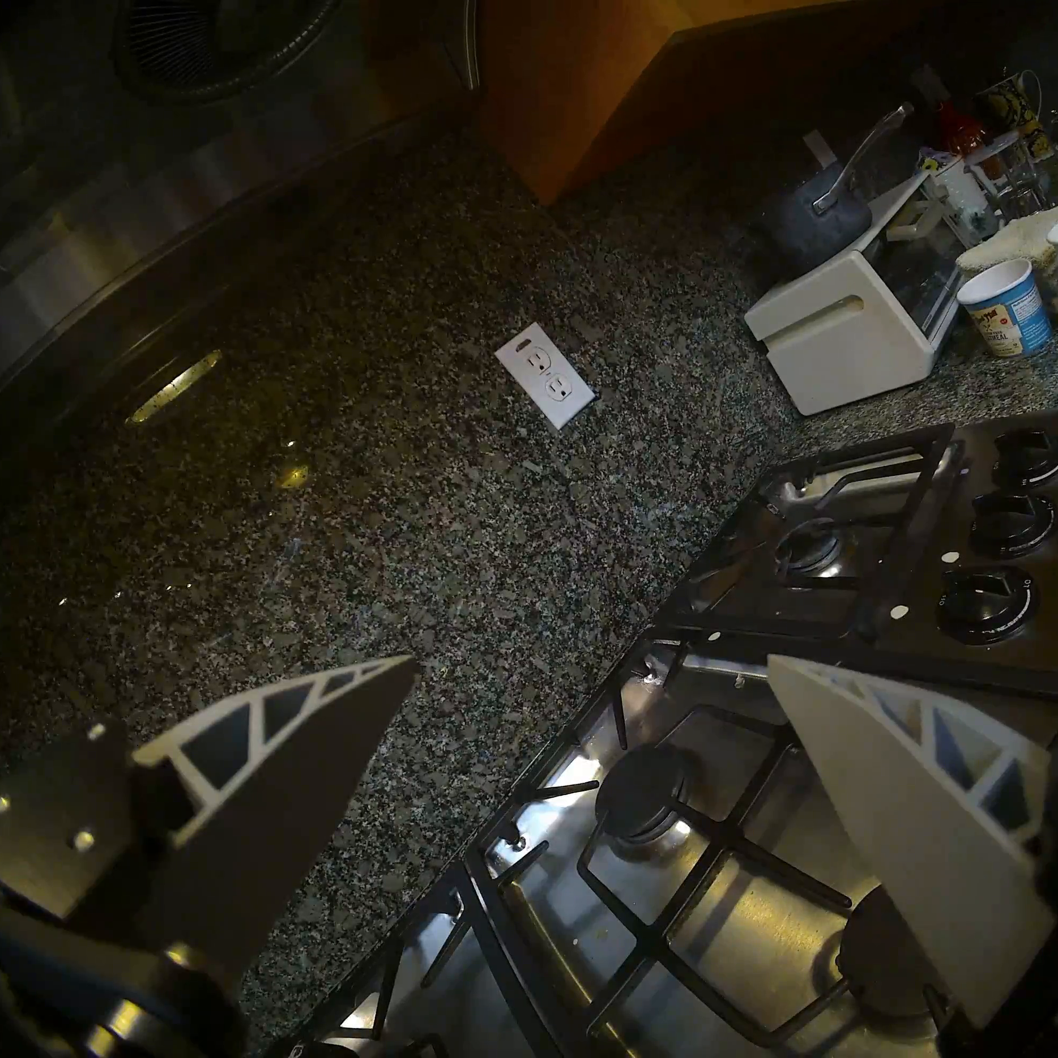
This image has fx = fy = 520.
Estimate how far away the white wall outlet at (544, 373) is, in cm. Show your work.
True size ≈ 11.1 cm
Endpoints: (515, 337), (576, 413)
Size in pixels = √((576 - 515)² + (413 - 337)²) = 97 px
Depth = focal length × true size / size in pixels = 520 × 11.1 / 97 = 59.5 cm
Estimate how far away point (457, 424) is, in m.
0.55
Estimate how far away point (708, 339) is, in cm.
71.9
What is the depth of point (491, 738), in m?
0.54
